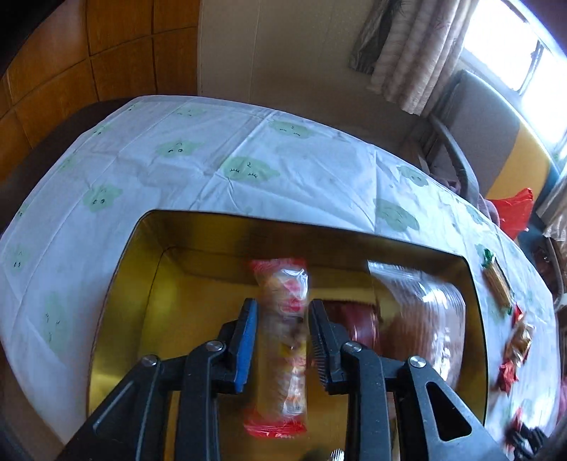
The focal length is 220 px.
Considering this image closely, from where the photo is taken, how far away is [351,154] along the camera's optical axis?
28.7 centimetres

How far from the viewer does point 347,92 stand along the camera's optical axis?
0.924 metres

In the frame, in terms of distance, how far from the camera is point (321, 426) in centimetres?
11.9

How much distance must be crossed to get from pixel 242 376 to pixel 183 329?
94mm

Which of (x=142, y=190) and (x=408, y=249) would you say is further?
(x=142, y=190)

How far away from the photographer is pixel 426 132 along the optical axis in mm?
851

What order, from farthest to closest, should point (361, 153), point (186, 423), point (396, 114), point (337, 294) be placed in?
point (396, 114) > point (361, 153) > point (337, 294) > point (186, 423)

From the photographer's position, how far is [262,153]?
0.255m

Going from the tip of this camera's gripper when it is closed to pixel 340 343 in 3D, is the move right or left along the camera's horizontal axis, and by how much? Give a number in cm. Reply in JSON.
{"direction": "right", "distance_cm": 2.5}

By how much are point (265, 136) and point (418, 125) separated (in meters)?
1.102

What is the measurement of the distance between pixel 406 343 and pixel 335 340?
0.212 ft

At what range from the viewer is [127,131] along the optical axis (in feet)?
0.865

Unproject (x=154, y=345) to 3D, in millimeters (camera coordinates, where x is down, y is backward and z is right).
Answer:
(74, -132, -96)

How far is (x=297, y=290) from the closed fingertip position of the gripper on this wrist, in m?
0.013

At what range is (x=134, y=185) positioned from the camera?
205mm

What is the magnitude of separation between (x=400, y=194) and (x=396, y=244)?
0.155m

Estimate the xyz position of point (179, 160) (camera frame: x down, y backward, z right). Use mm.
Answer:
(-107, -232, -126)

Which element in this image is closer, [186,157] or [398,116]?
[186,157]

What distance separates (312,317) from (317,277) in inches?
3.12

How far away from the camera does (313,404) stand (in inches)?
5.02

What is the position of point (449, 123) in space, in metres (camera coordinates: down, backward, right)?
(-0.555, -0.633, 0.749)

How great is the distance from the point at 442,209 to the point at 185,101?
0.499 metres

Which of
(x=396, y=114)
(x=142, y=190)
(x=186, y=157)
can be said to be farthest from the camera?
(x=396, y=114)

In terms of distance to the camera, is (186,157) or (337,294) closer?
(337,294)

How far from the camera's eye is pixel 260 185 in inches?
8.83

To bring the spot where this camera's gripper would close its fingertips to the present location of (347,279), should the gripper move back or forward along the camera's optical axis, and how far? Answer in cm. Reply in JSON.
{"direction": "forward", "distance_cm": 5.2}

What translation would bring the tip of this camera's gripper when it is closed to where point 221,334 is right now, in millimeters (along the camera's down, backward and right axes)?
(5, 38, -28)
